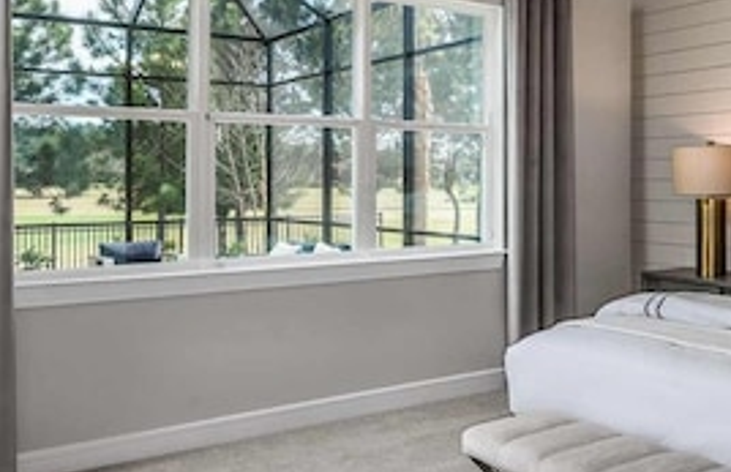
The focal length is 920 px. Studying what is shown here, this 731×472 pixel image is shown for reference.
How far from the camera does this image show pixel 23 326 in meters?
3.84

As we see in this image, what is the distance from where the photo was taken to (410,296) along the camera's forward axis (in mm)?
4881

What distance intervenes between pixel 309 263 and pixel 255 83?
0.91 meters

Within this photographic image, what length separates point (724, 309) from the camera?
339 centimetres

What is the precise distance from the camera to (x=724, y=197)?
478 cm

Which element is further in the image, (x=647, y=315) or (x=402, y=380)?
(x=402, y=380)

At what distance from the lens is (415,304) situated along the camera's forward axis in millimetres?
4901

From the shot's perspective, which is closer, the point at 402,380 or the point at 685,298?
the point at 685,298

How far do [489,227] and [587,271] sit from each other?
2.35ft

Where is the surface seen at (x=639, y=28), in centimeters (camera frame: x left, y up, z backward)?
(-171, 129, -549)

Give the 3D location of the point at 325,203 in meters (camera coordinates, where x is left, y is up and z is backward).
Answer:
(0.19, 0.18, -4.70)

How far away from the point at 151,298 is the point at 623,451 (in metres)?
2.24

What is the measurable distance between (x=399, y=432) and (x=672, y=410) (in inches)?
69.7

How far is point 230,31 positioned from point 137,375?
1.59m

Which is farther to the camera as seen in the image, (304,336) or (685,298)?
(304,336)

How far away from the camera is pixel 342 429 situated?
14.7ft

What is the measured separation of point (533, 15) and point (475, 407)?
7.02 feet

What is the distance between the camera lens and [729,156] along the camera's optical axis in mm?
4644

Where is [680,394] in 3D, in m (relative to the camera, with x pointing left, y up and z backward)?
(-0.97, -0.48, -2.82)

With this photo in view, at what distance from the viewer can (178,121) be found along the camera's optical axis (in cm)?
420

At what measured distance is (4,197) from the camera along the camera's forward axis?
3598mm
